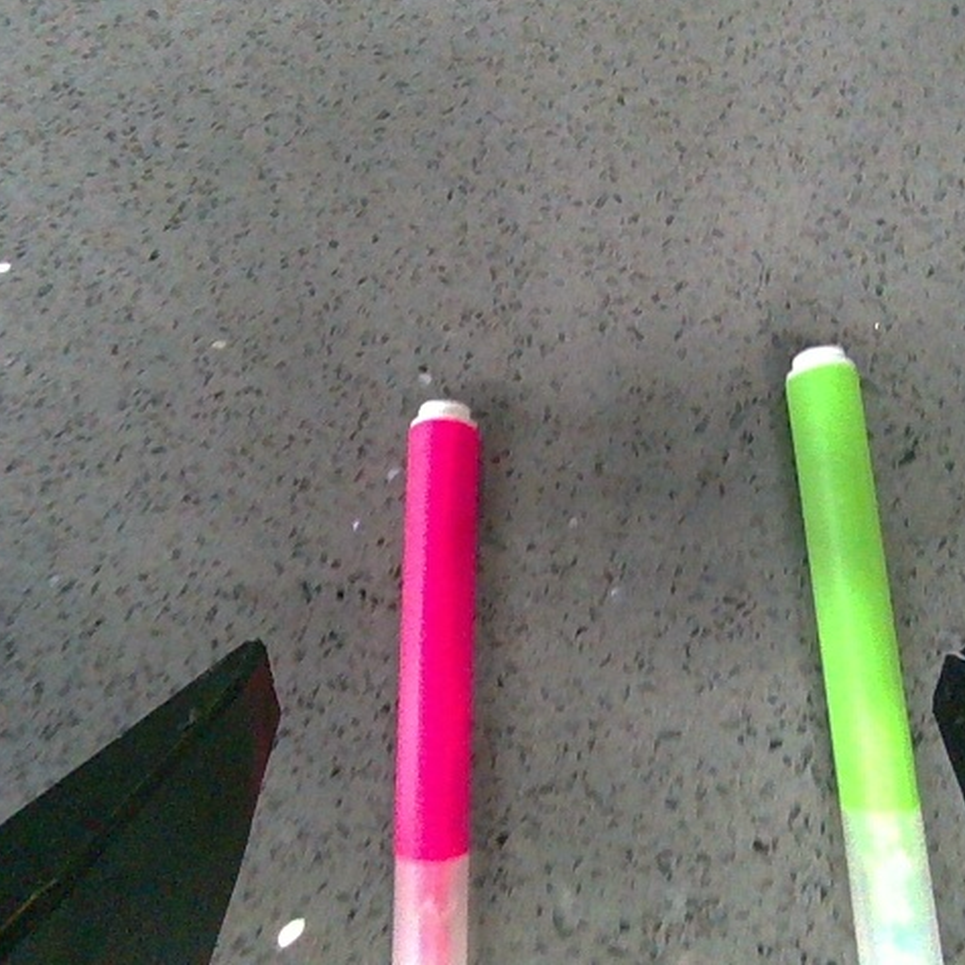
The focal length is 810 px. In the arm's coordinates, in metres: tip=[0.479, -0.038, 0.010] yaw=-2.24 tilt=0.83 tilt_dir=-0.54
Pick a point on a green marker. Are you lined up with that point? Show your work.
Green marker: at (896, 929)
Spot straight below the gripper: (607, 695)
Offset right in the picture ≈ 0.053 m
Offset up in the picture ≈ -0.042 m
Picture right, in the arm's axes = (cos(yaw), sin(yaw)) = (cos(-2.24), sin(-2.24)) = (-0.620, -0.784)
Picture up, in the arm's axes = (-sin(yaw), cos(yaw)) = (0.784, -0.620)
Move = offset right · picture right + offset up · picture up = 0.053 · (-0.620, -0.784) + (-0.042) · (0.784, -0.620) = (-0.066, -0.016) m
Target = tip + move = (0.479, -0.038) + (-0.066, -0.016) = (0.413, -0.054) m
Distance to move = √((-0.066)² + (-0.016)²) = 0.068 m
Lined up (within 0.02 m)? 0.068 ≥ 0.02, so no
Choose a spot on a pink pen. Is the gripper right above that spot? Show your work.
Pink pen: at (435, 659)
Spot straight below the gripper: (607, 695)
Offset right in the picture ≈ -0.036 m
Offset up in the picture ≈ 0.006 m
Picture right, in the arm's axes = (cos(yaw), sin(yaw)) = (cos(-2.24), sin(-2.24)) = (-0.620, -0.784)
Picture up, in the arm's axes = (-sin(yaw), cos(yaw)) = (0.784, -0.620)
Move = offset right · picture right + offset up · picture up = -0.036 · (-0.620, -0.784) + 0.006 · (0.784, -0.620) = (0.027, 0.025) m
Target = tip + move = (0.479, -0.038) + (0.027, 0.025) = (0.506, -0.013) m
Distance to move = √(0.027² + 0.025²) = 0.037 m
Lined up (within 0.02 m)? 0.037 ≥ 0.02, so no
